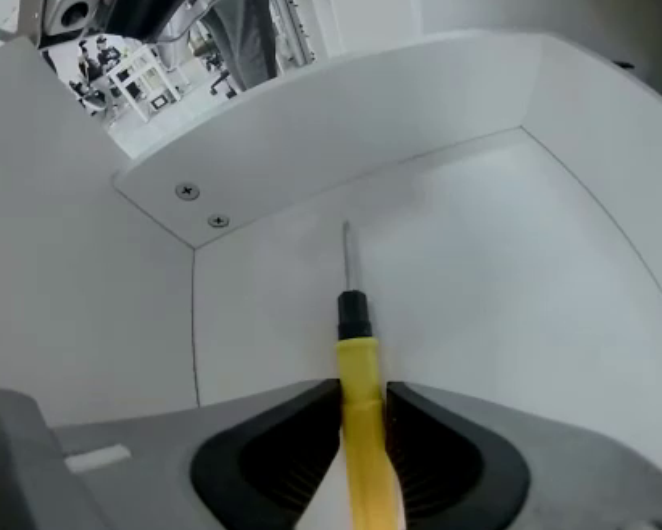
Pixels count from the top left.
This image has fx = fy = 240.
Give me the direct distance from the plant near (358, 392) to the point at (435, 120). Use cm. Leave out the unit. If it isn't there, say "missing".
missing

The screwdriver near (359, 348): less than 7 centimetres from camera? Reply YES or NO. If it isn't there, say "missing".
NO

